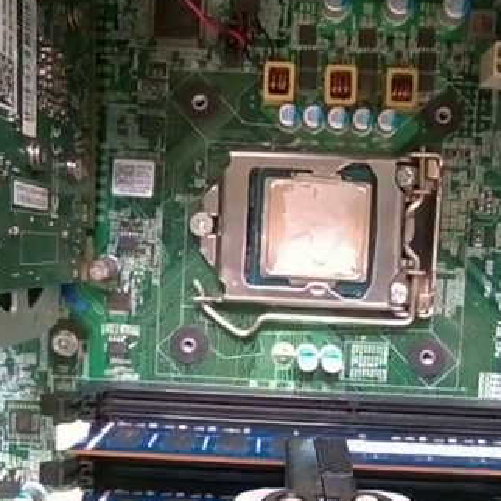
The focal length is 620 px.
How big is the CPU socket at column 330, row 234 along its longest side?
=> 7.2 cm
